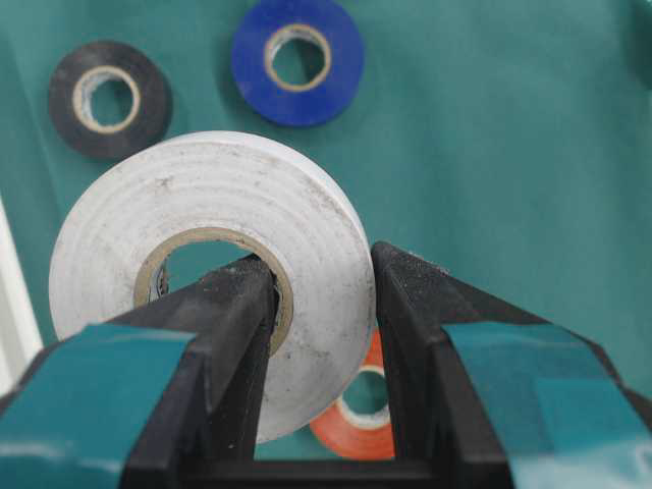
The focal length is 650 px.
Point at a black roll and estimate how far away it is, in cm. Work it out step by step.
Location: (94, 63)
Edge pixels: (55, 126), (160, 73)
Span in pixels = √((160 − 55)² + (126 − 73)²) = 118 px
Real span ≈ 6.8 cm
Distance from the camera = focal length × real span ÷ span in pixels = 650 × 6.8 ÷ 118 = 37.5 cm
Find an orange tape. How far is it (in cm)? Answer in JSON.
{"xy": [357, 440], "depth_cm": 37.6}
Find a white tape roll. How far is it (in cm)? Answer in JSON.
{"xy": [242, 188], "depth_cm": 14.0}
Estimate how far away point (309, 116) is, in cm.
36.8
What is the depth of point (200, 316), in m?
0.109
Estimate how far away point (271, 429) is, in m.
0.162
